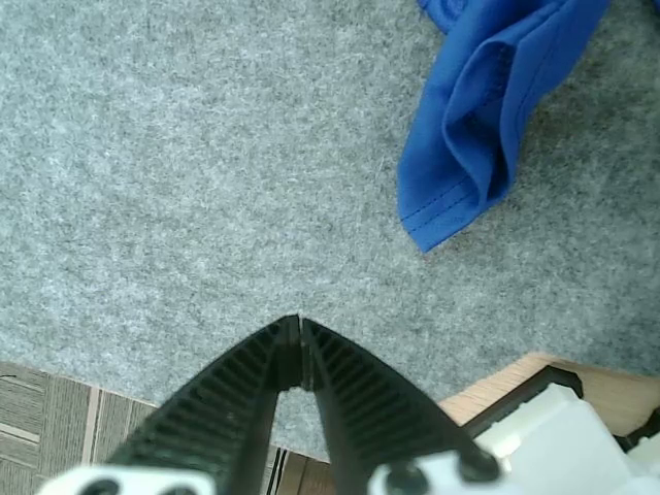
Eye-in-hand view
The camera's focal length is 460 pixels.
The spot at pixel x=484, y=465 is how far from the camera? A rough figure will do. Tell me briefly.

0.08 m or so.

So how far away from us is the spot at pixel x=11, y=466 in this picture? A rough figure will do. Tell me briefly.

Approximately 1.13 m.

Check: the spot at pixel x=63, y=63 nearer than 0.1 m to camera?

no

In terms of distance to the camera, which is greater: the spot at pixel x=319, y=269 or the spot at pixel x=97, y=433? Answer in a sentence.

That would be the spot at pixel x=97, y=433.

What's the distance from my viewpoint to the spot at pixel x=271, y=69? A rough figure will do. Answer in a sentence.

I'd estimate 0.19 m.

I'd like the distance from the camera to the spot at pixel x=571, y=202. A rough figure will do. Answer in a sentence.

Its depth is about 0.19 m.

